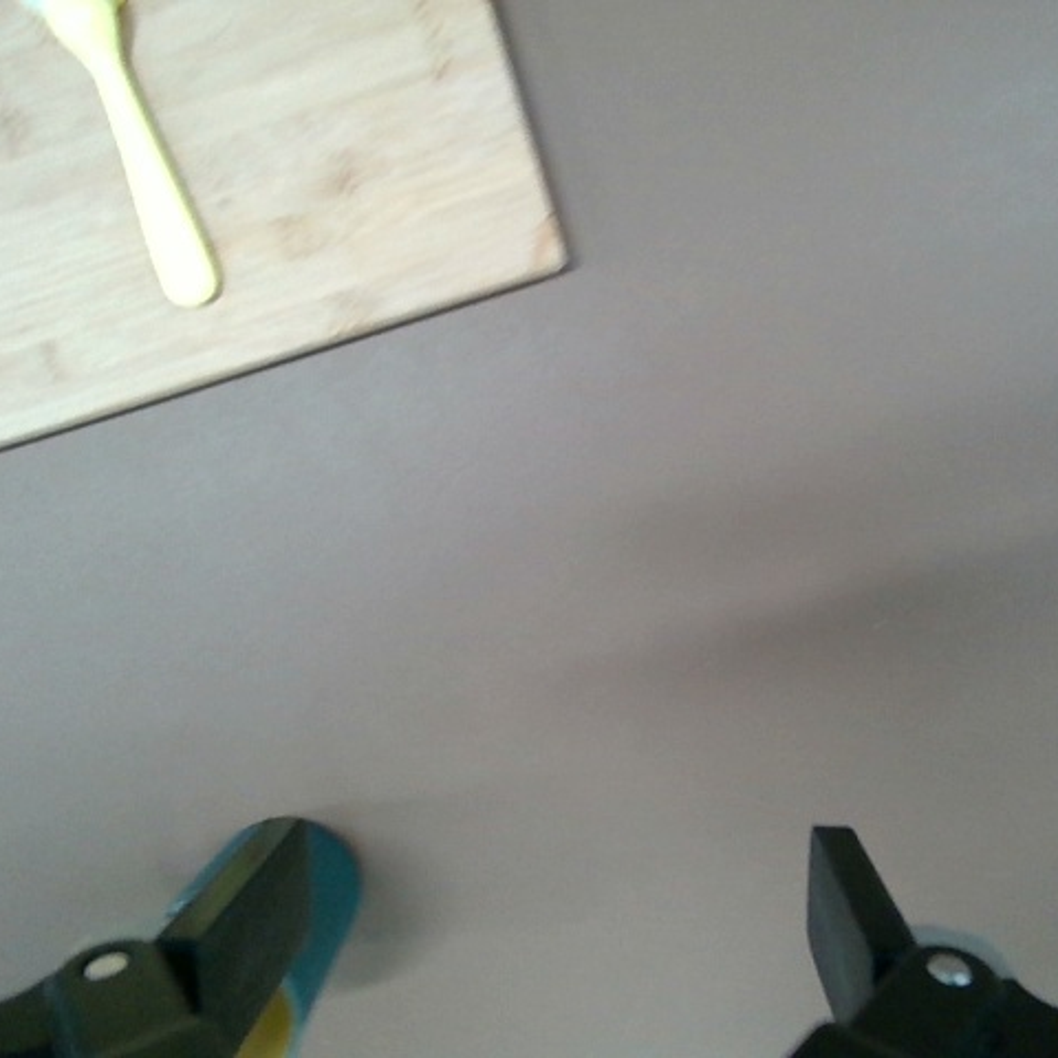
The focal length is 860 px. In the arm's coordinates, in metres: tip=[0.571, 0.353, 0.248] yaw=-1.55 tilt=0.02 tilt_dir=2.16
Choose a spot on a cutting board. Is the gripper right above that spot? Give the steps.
Cutting board: at (351, 148)
Spot straight below the gripper: (608, 589)
Offset right in the image ~ -0.108 m
Offset up in the image ~ 0.199 m
Image right, in the arm's axes = (cos(yaw), sin(yaw)) = (cos(-1.55), sin(-1.55)) = (0.021, -1.000)
Image up, in the arm's axes = (-sin(yaw), cos(yaw)) = (1.000, 0.021)
Move = offset right * image right + offset up * image up = -0.108 * (0.021, -1.000) + 0.199 * (1.000, 0.021) = (0.197, 0.112) m
New position = tip + move = (0.571, 0.353) + (0.197, 0.112) = (0.768, 0.465) m
Distance to move = sqrt(0.197**2 + 0.112**2) = 0.227 m
Lined up (within 0.02 m)? 0.227 >= 0.02, so no
